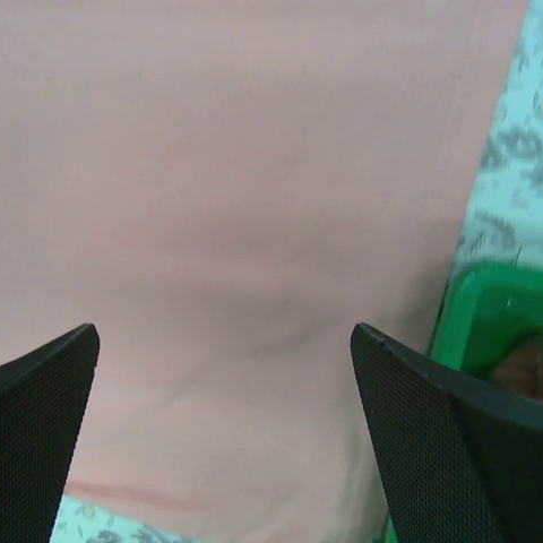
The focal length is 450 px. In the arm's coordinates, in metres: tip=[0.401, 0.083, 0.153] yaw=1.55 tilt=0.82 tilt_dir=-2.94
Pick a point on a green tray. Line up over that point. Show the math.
Green tray: at (500, 304)
Going straight down, the gripper lands at: (276, 290)
Error right in the image ≈ 0.133 m
Error up in the image ≈ -0.004 m
Image right, in the arm's axes = (cos(yaw), sin(yaw)) = (cos(1.55), sin(1.55)) = (0.021, 1.000)
Image up, in the arm's axes = (-sin(yaw), cos(yaw)) = (-1.000, 0.021)
Move = error right · image right + error up · image up = 0.133 · (0.021, 1.000) + (-0.004) · (-1.000, 0.021) = (0.007, 0.133) m
Target = tip + move = (0.401, 0.083) + (0.007, 0.133) = (0.408, 0.216) m
Distance to move = √(0.007² + 0.133²) = 0.133 m
Lined up before the move (within 0.02 m)? 0.133 ≥ 0.02, so no
